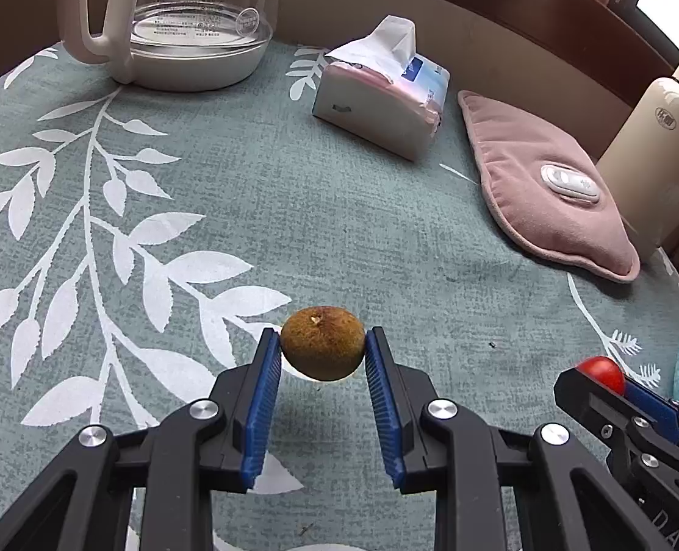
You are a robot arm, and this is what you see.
(1) Let me know the depth of pixel (401,330). I need it in millimeters.
Solution: 175 millimetres.
(2) Can you tell me which is farther away, pixel (450,449) or pixel (63,29)?
Solution: Pixel (63,29).
(3) What's the as-the-crow-flies distance from pixel (37,253) to pixel (384,475)? I need it in millimeters.
Solution: 175 millimetres.
(4) Of pixel (310,405) and pixel (450,335), which has the smaller depth?
Solution: Pixel (310,405).
(5) does pixel (37,253) sit further than 60 millimetres away from the lens
Return a boolean.
Solution: True
(6) Say the depth of pixel (384,475). I need it in millimeters.
Solution: 130 millimetres.
(7) How far does pixel (401,330) sit from pixel (450,449)? I need it in millimeters.
Solution: 105 millimetres.
